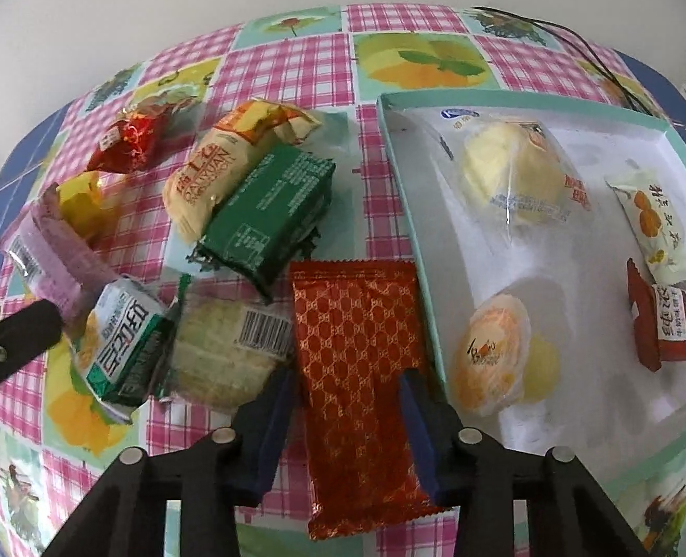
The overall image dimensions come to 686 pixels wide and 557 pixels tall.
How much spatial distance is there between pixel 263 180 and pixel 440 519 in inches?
7.44

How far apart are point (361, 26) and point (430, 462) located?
35.6cm

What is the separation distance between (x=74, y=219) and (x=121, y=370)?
0.131 m

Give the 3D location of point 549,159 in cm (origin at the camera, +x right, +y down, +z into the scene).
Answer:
(9.4, -5.5, 11.7)

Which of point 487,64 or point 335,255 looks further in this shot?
point 487,64

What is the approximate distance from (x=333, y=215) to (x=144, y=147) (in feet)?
0.504

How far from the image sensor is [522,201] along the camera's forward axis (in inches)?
4.88

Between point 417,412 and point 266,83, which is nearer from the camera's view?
point 417,412

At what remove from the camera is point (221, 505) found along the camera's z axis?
0.051 metres

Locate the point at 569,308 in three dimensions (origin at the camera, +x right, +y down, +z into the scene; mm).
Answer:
(120, 15, 138)

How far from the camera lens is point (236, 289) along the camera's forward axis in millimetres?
165

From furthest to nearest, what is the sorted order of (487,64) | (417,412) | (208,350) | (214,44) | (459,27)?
(214,44) > (459,27) > (487,64) > (208,350) > (417,412)

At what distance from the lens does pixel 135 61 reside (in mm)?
304

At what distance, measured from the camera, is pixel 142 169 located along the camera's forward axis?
21.1 cm

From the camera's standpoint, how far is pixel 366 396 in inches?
4.85

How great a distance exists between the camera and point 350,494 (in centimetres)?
10.5

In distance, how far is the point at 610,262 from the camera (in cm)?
14.4

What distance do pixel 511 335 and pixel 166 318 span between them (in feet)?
0.495

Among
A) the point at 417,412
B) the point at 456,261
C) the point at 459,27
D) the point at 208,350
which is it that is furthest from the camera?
the point at 459,27

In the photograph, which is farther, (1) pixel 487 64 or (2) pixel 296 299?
(1) pixel 487 64

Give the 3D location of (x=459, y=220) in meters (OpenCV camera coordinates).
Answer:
(0.063, -0.032, 0.163)

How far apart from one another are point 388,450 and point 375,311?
0.060 metres

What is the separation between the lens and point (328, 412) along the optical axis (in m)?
0.119
